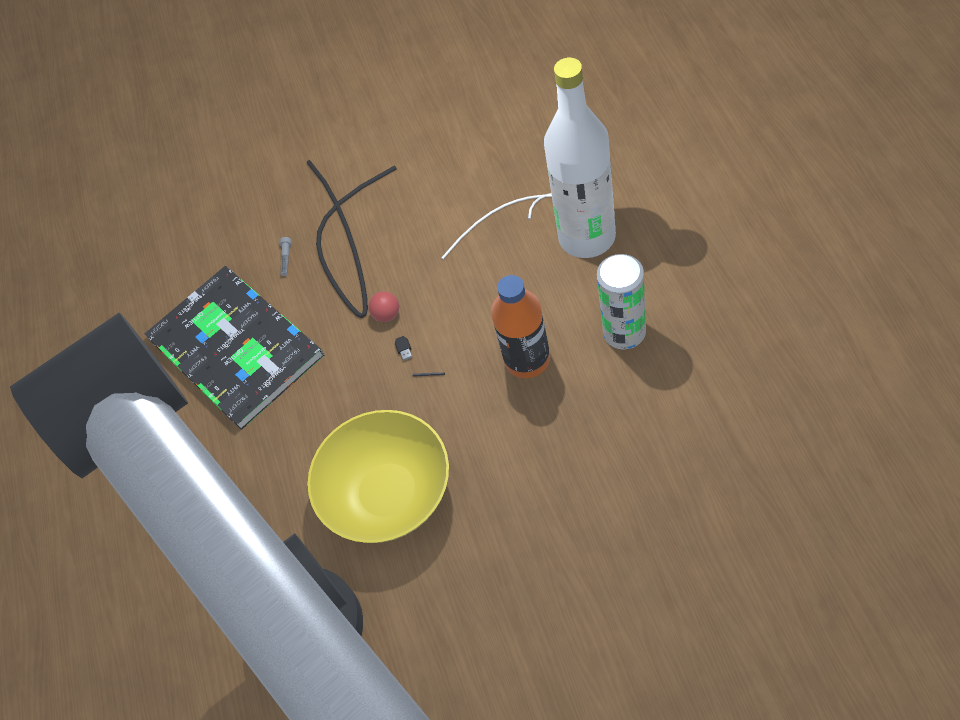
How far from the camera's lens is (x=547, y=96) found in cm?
155.7

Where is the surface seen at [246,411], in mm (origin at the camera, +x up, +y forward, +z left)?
(-64, 1346, 292)

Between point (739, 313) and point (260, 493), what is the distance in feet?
2.051

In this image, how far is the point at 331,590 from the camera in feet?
3.567

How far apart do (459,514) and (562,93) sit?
0.490 meters

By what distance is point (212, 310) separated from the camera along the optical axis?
1.434m

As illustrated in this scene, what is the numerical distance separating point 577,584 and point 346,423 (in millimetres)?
329

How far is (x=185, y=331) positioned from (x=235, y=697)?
0.490 metres

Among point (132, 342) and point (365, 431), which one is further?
point (365, 431)

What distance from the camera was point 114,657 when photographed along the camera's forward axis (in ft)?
4.022

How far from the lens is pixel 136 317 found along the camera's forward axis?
1.468 meters

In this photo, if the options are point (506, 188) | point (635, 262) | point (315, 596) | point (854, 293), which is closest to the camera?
point (315, 596)

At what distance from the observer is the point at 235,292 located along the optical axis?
1.444 m

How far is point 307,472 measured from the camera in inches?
51.48

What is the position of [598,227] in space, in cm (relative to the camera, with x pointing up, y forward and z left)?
(16.7, 135.4, -14.9)

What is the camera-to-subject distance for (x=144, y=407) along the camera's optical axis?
0.831m

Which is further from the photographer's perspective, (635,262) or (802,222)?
(802,222)

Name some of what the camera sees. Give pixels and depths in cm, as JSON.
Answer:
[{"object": "bowl", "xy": [378, 476], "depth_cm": 128.6}, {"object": "bolt", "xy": [285, 254], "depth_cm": 146.8}]
